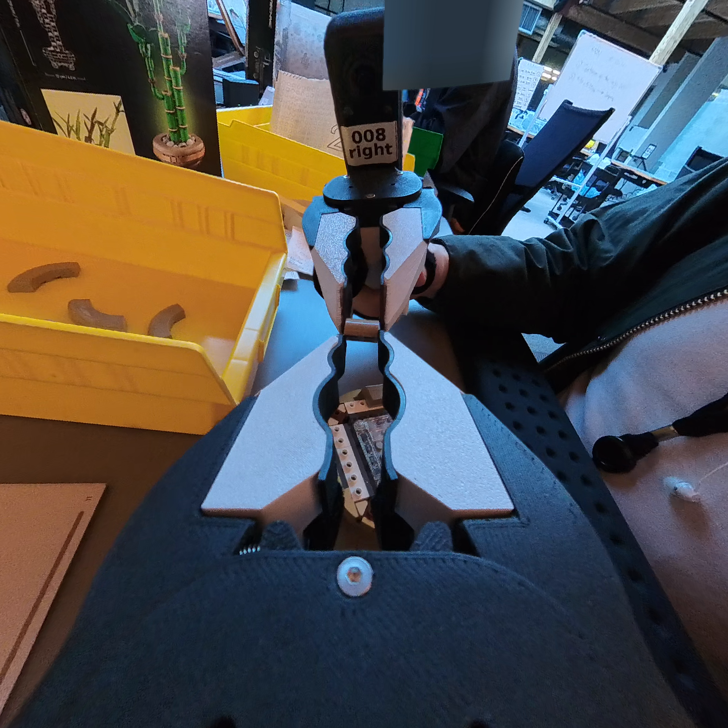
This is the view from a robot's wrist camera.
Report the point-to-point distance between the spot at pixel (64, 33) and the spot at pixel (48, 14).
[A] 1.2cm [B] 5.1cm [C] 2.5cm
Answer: A
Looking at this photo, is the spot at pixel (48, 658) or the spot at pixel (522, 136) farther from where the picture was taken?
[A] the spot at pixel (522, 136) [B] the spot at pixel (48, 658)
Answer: A
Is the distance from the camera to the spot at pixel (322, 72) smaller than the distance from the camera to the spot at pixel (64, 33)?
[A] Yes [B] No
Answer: B
